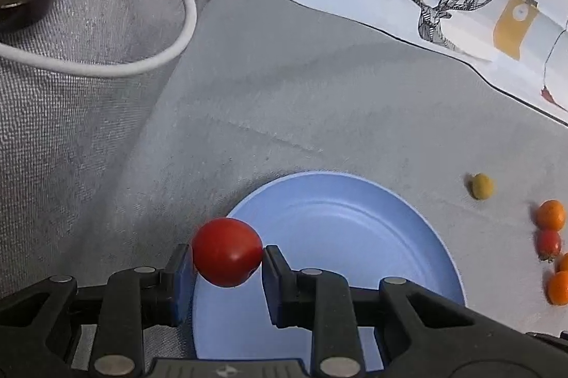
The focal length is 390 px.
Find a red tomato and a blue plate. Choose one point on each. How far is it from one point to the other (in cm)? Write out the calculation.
Red tomato: pixel (227, 250), depth ~ 13.9 cm
Blue plate: pixel (336, 222), depth ~ 25.9 cm
Difference in the image plane ~ 7.6 cm
Depth difference = 25.9 - 13.9 = 12.0 cm
Straight-line distance = sqrt(difference in the image plane**2 + depth difference**2) = sqrt(7.6**2 + 12.0**2) = 14.2 cm
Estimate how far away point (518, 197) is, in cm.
33.9
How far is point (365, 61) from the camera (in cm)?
37.5
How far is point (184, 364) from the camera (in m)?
0.06
